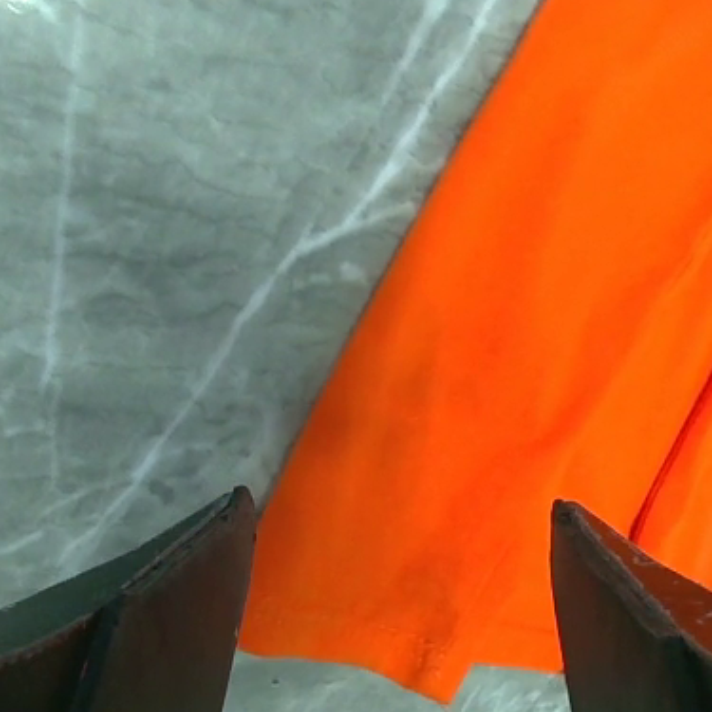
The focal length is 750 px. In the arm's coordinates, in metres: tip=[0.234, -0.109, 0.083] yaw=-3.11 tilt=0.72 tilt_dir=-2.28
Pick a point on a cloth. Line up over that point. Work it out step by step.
Cloth: at (684, 221)
Spot straight below the gripper: (276, 402)
Error right in the image ≈ 0.144 m
Error up in the image ≈ 0.043 m
Image right, in the arm's axes = (cos(yaw), sin(yaw)) = (cos(-3.11), sin(-3.11)) = (-1.000, -0.032)
Image up, in the arm's axes = (-sin(yaw), cos(yaw)) = (0.032, -1.000)
Move = error right × image right + error up × image up = 0.144 × (-1.000, -0.032) + 0.043 × (0.032, -1.000) = (-0.143, -0.048) m
New position = tip + move = (0.234, -0.109) + (-0.143, -0.048) = (0.091, -0.157) m
Length of the move = √((-0.143)² + (-0.048)²) = 0.151 m
Already lined up (within 0.02 m)? 0.151 ≥ 0.02, so no
